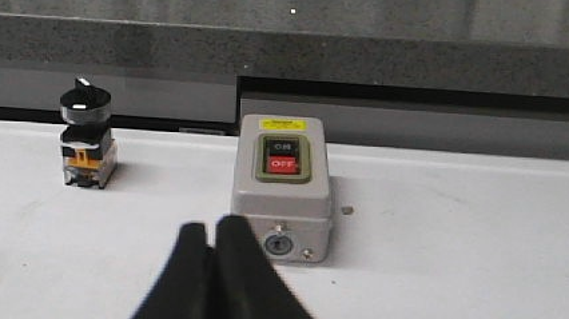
How far does the grey box lie from the point of view of this shot? No need to be exact. Use a full sentence.
The grey box sits 38 cm from the camera.

Would you mind estimating how wide the grey box is? No need to be exact. Use a full sentence.
From the image, the width of the grey box is estimated at 6 cm.

